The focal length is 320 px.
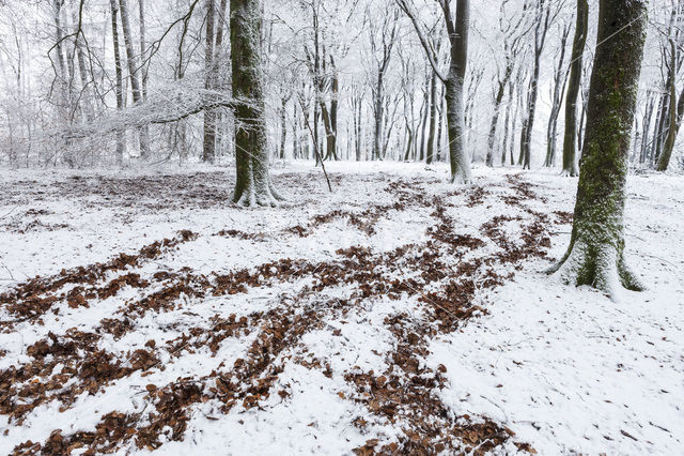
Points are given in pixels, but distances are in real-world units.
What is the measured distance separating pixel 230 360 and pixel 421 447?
4.77ft

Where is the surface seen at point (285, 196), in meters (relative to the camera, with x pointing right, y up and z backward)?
(-1.36, 0.77, -7.67)

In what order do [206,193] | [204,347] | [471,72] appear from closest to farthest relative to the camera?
[204,347] → [206,193] → [471,72]

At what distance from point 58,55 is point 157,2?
6.07m

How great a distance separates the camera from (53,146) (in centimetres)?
566

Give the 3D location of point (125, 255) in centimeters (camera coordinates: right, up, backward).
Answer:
(-275, -35, -401)

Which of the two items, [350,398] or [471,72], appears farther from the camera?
[471,72]

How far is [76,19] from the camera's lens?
1452cm

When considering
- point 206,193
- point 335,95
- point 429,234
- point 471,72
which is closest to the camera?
point 429,234

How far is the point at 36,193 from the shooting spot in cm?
724

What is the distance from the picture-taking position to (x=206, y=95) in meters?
6.07

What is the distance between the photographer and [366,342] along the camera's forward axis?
266 cm

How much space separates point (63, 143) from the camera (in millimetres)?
5594

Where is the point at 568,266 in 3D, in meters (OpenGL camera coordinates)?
(2.53, -0.43, -3.54)

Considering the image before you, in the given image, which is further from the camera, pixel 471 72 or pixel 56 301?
pixel 471 72

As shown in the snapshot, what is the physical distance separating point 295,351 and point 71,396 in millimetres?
1435

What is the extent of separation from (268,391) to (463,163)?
31.5ft

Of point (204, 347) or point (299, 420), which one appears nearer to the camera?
point (299, 420)

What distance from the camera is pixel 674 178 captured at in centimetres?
1052

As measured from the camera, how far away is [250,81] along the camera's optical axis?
645 centimetres

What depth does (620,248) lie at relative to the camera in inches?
134

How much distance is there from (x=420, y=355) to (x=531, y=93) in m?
19.7

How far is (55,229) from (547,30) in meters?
22.2
